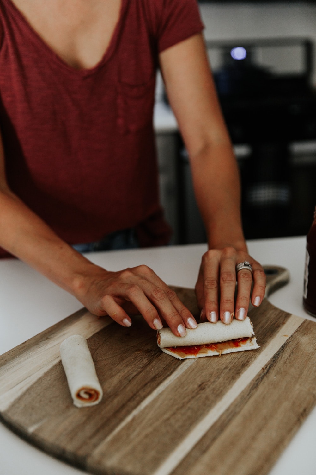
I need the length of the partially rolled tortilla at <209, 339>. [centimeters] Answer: Looks like 12.0 cm.
